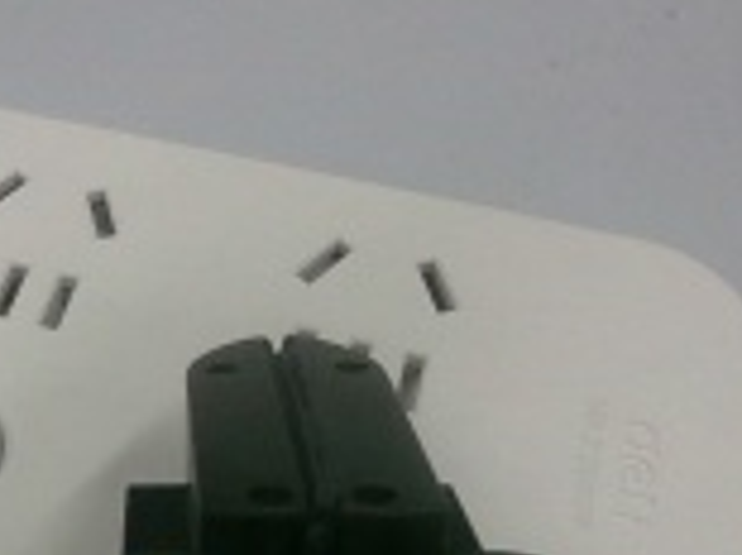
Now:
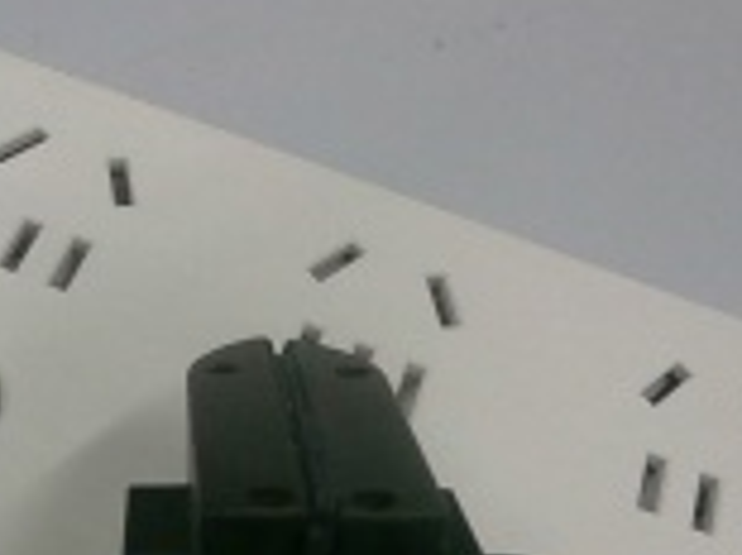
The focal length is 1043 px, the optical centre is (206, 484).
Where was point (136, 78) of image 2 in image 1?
out of view
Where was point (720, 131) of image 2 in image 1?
[484, 29]
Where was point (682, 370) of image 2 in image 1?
[343, 249]
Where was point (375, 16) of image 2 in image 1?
out of view
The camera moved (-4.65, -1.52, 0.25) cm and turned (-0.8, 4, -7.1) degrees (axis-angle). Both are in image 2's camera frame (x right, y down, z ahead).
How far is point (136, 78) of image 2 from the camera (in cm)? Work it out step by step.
Same point in image 1: out of view, so can't triangulate
Depth ≈ 18.0 cm
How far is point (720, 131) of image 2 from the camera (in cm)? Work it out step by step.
Same point in image 1: (484, 29)
Lens distortion: small
Without the rotation = (484, 29) rotated by (0.8, -4, 7.1) degrees = (463, 53)
Shift in x = 463 - 720 = -257 px
Pixels from centre = 463 - 206 = 257 px
Depth = (focal length · move right - pixels from centre · move ahead) / shift = (1043 · (-4.65) - 257 · 0.25) / (-257) = (-4849.95 - 64.25) / (-257) = -4914.2 / (-257) = 19.1 cm
